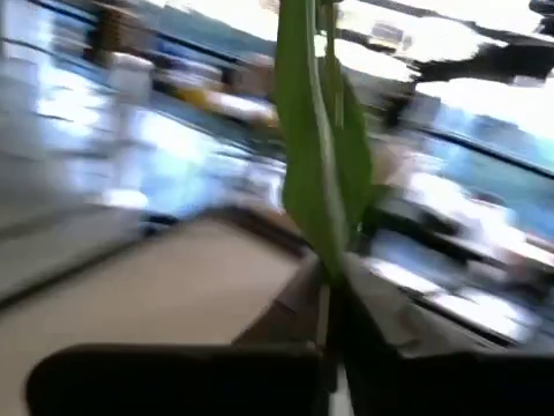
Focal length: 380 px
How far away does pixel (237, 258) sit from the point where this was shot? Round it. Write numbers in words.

eighty-one centimetres

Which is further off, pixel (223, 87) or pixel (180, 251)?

pixel (223, 87)

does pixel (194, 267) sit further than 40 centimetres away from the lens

yes

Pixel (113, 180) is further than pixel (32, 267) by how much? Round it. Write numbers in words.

sixty-two centimetres

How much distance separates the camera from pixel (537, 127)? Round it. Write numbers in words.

two hundred seventy-one centimetres

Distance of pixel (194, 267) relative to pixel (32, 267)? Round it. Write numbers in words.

one hundred forty-three centimetres

